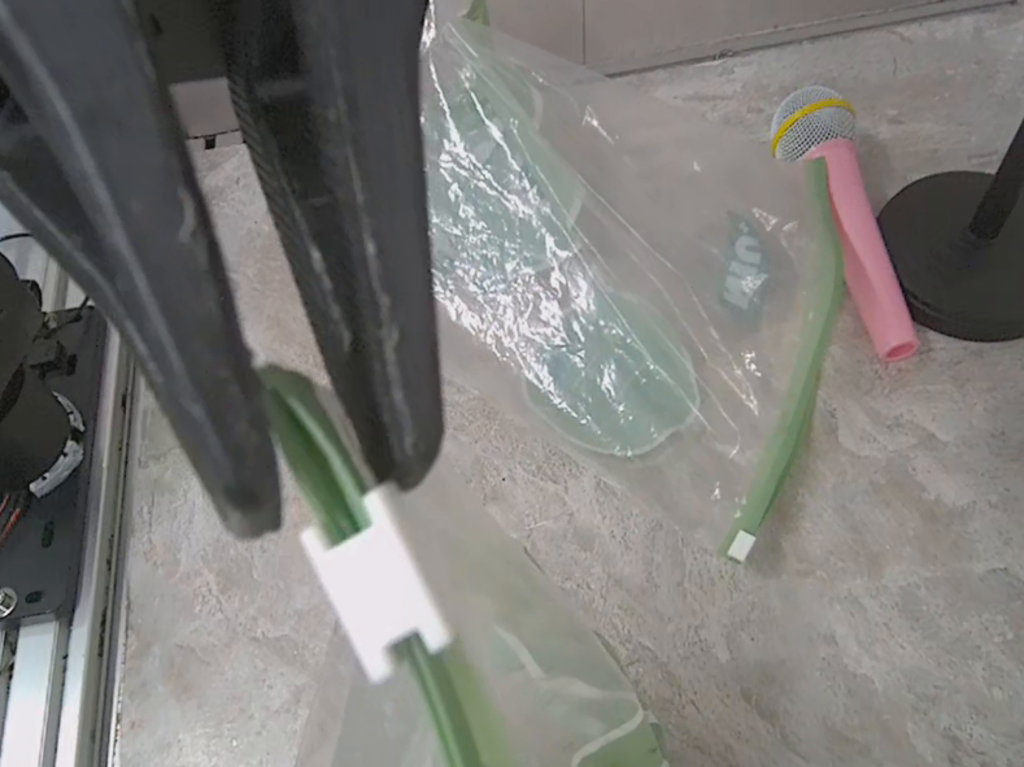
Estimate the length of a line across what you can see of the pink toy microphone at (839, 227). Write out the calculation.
Actual span ~ 16.1 cm
Edge pixels: (801, 90), (873, 346)
Apparent span = sqrt((873 - 801)**2 + (346 - 90)**2) = 266 px
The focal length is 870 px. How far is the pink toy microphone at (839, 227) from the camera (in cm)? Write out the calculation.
Distance = focal length * actual span / apparent span = 870 * 16.1 / 266 = 52.7 cm
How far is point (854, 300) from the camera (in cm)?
52.7
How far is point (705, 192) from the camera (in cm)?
55.9
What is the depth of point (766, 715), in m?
0.419
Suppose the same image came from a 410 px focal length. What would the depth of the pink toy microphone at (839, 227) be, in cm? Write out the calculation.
Distance = focal length * actual span / apparent span = 410 * 16.1 / 266 = 24.8 cm
